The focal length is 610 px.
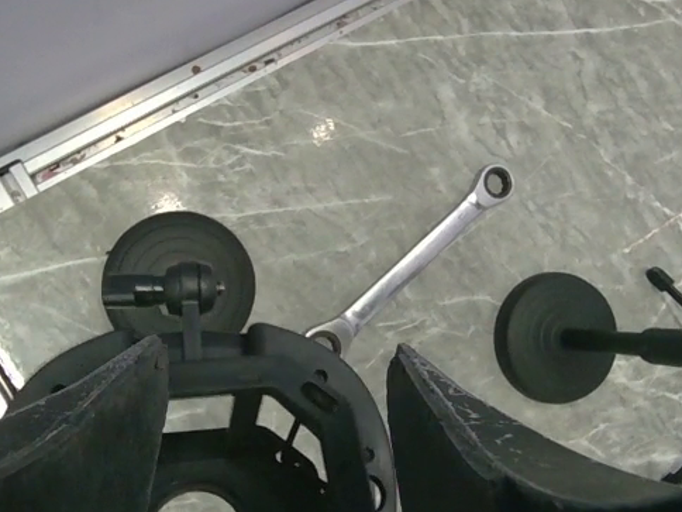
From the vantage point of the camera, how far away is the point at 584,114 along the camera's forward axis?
551 mm

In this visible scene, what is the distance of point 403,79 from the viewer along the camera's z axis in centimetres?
50.6

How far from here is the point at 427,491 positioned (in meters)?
0.100

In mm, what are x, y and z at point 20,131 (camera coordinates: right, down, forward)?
(-238, -92, 439)

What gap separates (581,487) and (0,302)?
43.3cm

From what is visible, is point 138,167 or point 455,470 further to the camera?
point 138,167

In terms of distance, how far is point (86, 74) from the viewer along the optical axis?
1.348 feet

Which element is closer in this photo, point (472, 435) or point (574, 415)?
point (472, 435)

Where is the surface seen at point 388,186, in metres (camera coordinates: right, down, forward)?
(0.037, -0.055, 0.495)

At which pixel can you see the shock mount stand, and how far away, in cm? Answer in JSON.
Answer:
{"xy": [337, 430], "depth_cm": 16.0}

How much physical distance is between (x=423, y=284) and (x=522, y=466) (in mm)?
423

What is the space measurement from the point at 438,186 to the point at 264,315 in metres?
0.178

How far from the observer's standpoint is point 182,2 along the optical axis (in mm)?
394

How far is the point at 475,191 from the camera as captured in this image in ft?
1.666

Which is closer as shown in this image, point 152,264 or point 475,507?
point 475,507

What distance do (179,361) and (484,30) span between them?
0.463m

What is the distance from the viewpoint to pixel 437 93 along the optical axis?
0.514 meters

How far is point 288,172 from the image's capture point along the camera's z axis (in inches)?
18.65
